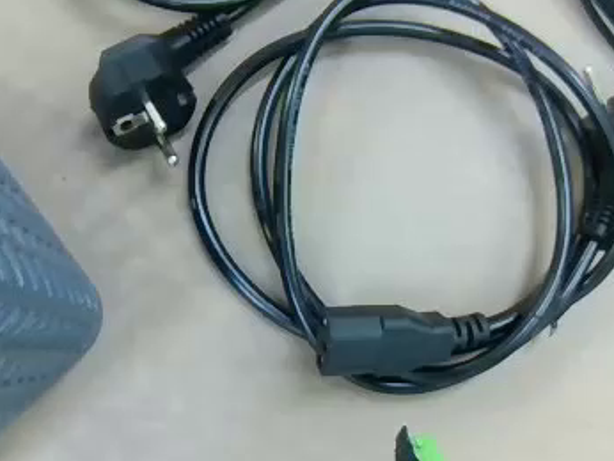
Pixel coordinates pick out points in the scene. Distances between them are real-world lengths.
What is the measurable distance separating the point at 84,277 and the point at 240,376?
0.230 feet

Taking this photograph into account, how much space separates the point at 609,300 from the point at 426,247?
8.2 cm

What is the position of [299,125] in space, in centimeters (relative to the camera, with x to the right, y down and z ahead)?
(-0.3, -4.2, 25.7)

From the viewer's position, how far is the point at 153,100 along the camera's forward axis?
0.740ft

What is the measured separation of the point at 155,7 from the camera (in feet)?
0.87

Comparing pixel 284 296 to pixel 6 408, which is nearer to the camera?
pixel 6 408

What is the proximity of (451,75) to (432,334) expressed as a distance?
0.11 meters

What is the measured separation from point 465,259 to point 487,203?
25 millimetres

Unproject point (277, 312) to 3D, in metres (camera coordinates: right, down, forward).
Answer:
(-0.011, 0.031, 0.238)

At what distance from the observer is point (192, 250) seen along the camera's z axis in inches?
9.67

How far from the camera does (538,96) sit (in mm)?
240

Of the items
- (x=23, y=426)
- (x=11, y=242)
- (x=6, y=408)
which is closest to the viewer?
(x=11, y=242)

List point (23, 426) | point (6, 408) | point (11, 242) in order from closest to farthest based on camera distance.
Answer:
1. point (11, 242)
2. point (6, 408)
3. point (23, 426)

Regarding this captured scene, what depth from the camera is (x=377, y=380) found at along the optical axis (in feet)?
0.74

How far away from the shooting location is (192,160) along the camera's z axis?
9.71 inches

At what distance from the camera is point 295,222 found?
249 mm

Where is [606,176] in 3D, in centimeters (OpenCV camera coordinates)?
(11.6, -2.3, 23.2)

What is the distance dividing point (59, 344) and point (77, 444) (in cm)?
5.6

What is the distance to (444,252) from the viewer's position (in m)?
0.25

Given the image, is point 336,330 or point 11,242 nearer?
point 11,242

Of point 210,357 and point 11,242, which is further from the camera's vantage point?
point 210,357

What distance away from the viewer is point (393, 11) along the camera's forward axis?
26.8cm

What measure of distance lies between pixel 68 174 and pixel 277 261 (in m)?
0.09
